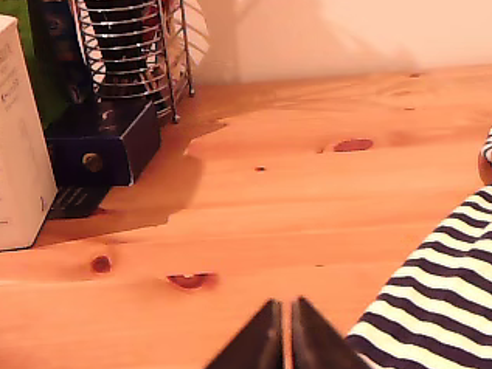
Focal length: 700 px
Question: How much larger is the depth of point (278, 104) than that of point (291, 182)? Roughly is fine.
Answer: Point (278, 104) sits 190 mm further back.

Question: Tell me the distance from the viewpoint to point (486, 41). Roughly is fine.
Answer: Estimated at 832 mm.

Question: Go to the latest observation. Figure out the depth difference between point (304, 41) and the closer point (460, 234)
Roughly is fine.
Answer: 377 mm, approximately.

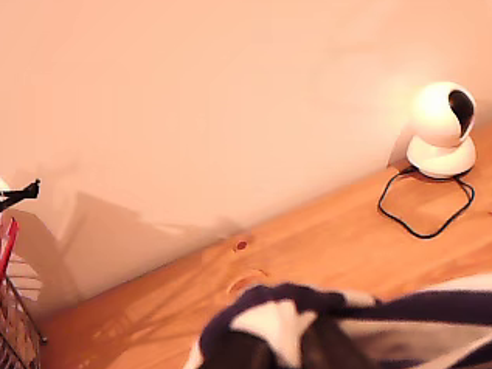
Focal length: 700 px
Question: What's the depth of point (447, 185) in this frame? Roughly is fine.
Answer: About 896 mm.

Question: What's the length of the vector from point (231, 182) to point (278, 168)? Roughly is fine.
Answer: Looks like 63 mm.

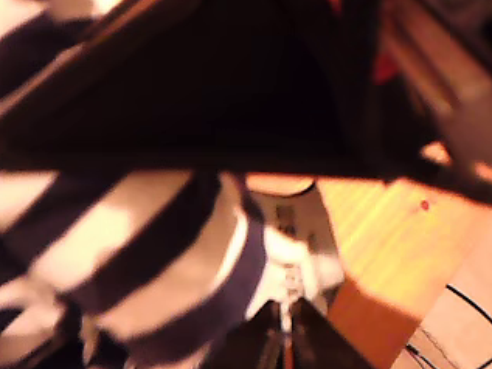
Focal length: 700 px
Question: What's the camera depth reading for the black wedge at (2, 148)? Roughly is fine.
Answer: 145 mm or so.

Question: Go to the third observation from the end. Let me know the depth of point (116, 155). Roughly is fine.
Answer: I'd estimate 609 mm.

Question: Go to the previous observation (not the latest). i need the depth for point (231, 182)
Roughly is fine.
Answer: The depth is 882 mm.

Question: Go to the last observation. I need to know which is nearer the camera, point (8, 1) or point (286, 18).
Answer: Point (286, 18) sits closer.

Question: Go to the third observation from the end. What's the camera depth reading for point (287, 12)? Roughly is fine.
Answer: It's roughly 834 mm from the lens.

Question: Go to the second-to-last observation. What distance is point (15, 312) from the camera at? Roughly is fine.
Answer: 799 mm from the camera.

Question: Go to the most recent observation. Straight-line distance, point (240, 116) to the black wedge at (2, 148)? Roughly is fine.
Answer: It's about 51 mm.

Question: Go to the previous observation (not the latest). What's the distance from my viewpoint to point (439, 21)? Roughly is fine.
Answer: Depth: 849 mm.

